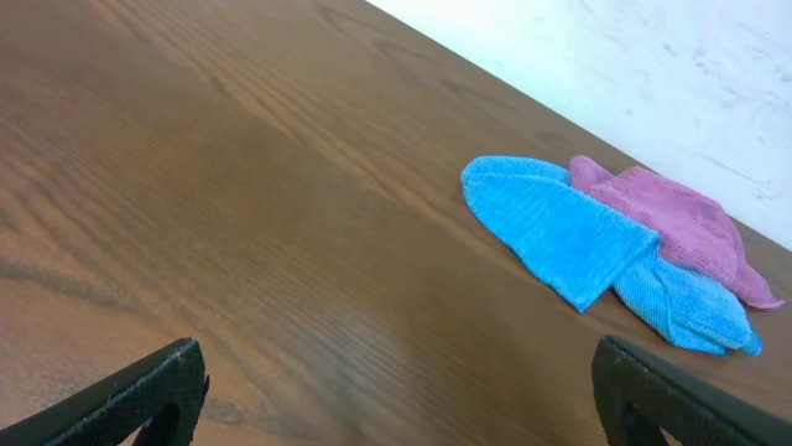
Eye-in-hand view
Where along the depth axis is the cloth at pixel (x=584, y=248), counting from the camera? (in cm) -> 34.0 centimetres.
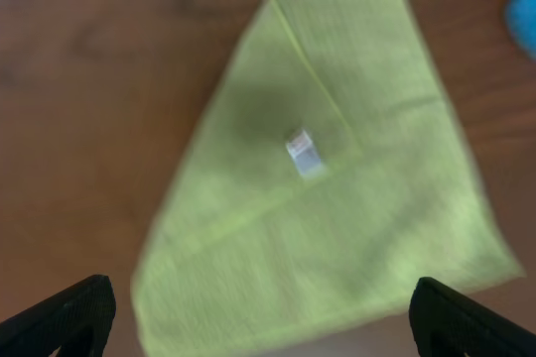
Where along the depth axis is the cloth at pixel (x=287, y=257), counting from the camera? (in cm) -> 26.5 centimetres.
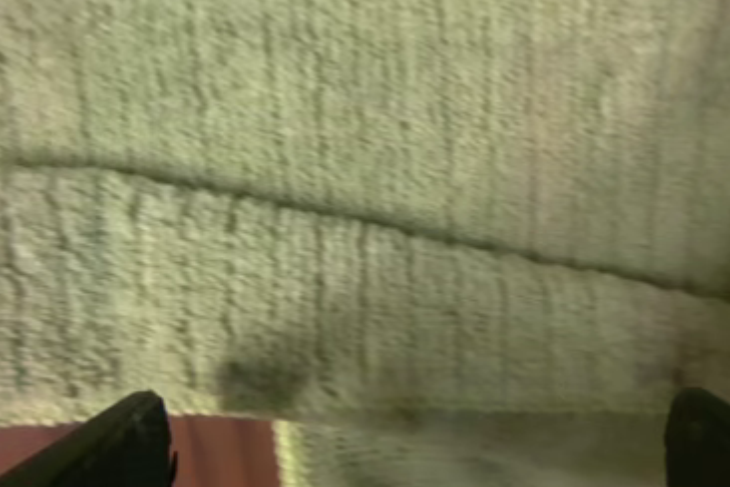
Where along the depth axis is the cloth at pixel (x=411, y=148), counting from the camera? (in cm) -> 12.4 centimetres.
